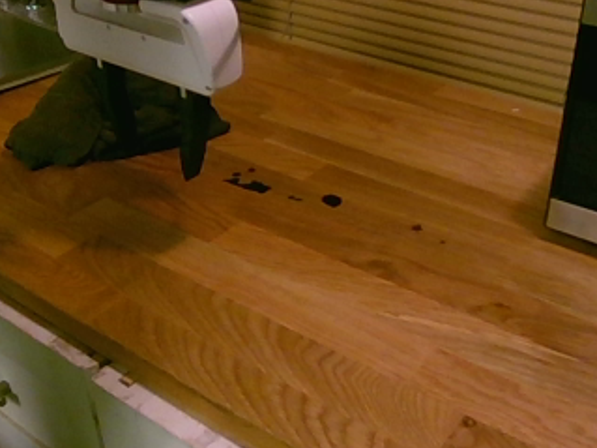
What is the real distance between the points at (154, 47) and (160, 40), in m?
0.011
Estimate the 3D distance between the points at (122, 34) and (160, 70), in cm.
4.8
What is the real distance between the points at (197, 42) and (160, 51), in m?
0.054
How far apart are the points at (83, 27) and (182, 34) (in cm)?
12.7
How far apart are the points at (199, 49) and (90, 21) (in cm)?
13.9
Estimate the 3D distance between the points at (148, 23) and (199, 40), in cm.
6.6
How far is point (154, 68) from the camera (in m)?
0.614
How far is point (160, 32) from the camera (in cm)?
59.5
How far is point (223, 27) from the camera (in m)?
0.571
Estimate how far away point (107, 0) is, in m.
0.593
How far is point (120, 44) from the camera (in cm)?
62.8
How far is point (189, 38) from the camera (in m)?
0.570
